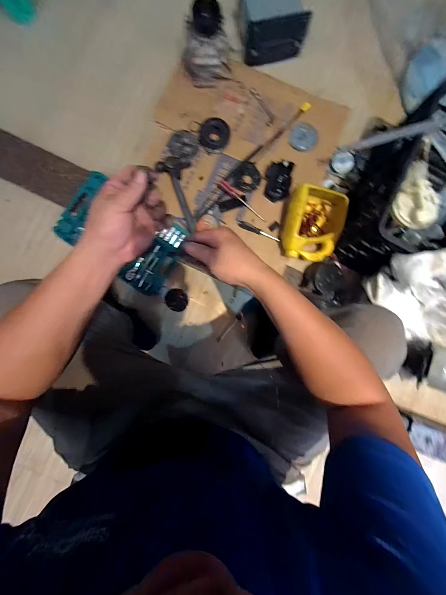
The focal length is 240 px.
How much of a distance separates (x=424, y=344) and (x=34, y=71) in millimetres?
1823

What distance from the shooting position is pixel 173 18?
1.059 m

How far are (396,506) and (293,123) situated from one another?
104.0cm

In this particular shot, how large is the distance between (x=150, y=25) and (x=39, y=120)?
0.662 meters

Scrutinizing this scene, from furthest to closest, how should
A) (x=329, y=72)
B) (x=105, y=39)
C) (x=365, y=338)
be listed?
(x=105, y=39), (x=329, y=72), (x=365, y=338)

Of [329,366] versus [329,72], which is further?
[329,72]

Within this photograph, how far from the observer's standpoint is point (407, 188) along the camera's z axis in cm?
60.3

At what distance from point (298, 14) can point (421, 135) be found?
0.616 meters

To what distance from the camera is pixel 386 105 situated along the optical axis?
0.873 metres

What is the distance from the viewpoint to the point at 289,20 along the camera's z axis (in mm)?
775

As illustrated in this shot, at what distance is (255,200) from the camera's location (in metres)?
0.829

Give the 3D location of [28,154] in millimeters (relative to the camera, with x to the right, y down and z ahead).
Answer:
(-676, -500, 822)

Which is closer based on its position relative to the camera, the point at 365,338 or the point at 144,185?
the point at 144,185

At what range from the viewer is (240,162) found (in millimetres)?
833

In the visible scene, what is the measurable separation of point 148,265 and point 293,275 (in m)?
0.498

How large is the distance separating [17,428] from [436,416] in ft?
3.880

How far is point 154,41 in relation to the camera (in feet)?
3.610

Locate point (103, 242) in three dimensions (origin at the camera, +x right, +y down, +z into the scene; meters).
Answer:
(-0.143, -0.066, 0.285)

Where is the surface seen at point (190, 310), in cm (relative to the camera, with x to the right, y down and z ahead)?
(-11.5, 4.5, 83.0)

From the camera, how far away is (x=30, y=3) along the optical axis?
85.2 cm

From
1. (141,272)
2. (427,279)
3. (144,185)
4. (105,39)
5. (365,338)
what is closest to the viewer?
(144,185)

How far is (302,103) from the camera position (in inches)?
33.63

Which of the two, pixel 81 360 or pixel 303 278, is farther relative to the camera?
pixel 303 278
